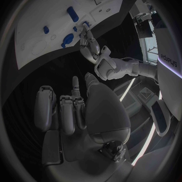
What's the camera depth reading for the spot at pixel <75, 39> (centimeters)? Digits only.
28.4

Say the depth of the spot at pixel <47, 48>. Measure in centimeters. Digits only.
16.1

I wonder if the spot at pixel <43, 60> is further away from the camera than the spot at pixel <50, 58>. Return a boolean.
false

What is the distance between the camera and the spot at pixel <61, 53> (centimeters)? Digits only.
33.9

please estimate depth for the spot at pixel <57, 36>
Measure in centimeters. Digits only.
14.5

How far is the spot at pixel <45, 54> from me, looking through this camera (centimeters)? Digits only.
19.4

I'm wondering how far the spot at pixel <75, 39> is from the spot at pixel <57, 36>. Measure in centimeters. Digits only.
17.3

